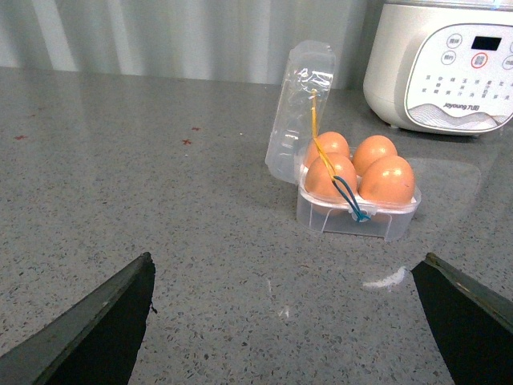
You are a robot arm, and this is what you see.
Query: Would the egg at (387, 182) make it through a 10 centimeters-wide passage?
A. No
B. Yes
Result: B
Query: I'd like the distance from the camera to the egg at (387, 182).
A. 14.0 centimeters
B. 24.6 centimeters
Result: B
